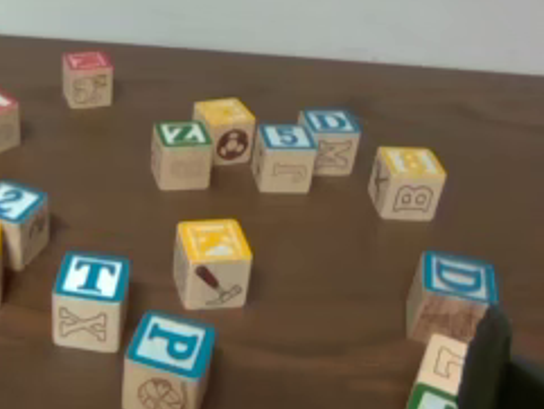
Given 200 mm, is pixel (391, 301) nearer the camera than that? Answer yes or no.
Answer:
No.
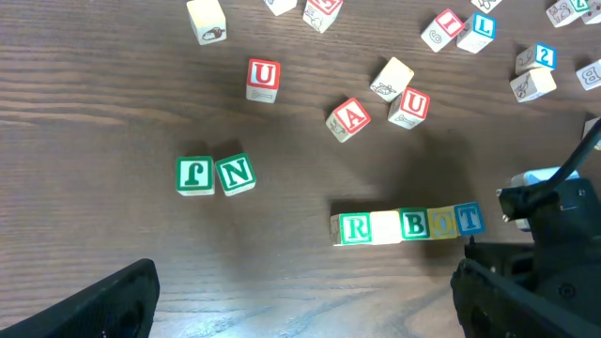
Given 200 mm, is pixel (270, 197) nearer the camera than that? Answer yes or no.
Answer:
No.
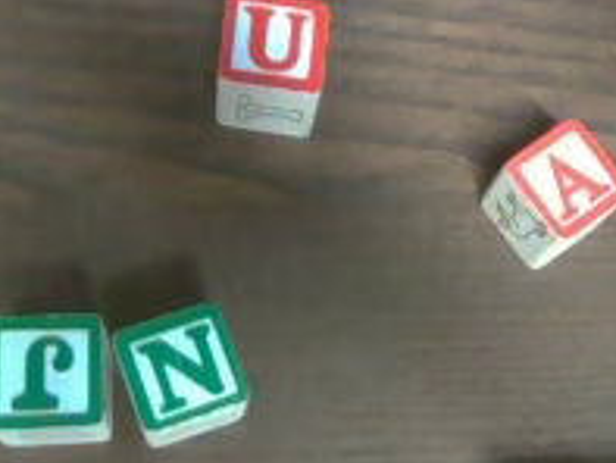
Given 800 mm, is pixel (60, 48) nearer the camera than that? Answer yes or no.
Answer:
Yes.
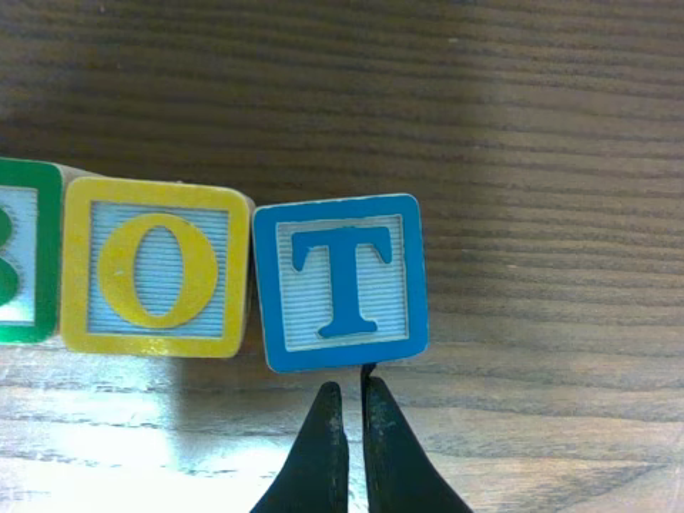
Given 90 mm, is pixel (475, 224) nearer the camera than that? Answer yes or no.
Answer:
No.
